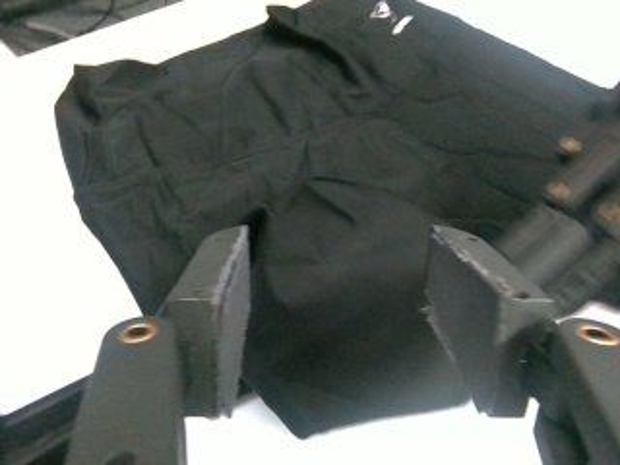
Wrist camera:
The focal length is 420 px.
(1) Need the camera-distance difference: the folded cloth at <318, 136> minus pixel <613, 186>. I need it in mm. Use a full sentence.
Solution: The camera's distance to the folded cloth at <318, 136> is greater than its distance to pixel <613, 186> by 121 millimetres.
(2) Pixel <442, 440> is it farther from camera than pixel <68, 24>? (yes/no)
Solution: no
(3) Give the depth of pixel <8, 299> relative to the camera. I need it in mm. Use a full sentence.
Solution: Pixel <8, 299> sits 191 millimetres from the camera.
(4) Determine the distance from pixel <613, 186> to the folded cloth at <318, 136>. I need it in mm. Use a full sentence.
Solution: The distance of pixel <613, 186> from the folded cloth at <318, 136> is about 159 millimetres.
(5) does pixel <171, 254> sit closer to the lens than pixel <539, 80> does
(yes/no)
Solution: yes
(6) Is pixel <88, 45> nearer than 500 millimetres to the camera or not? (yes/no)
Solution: yes
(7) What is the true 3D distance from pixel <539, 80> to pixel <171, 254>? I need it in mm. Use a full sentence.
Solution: Between pixel <539, 80> and pixel <171, 254>, the distance is 303 millimetres.
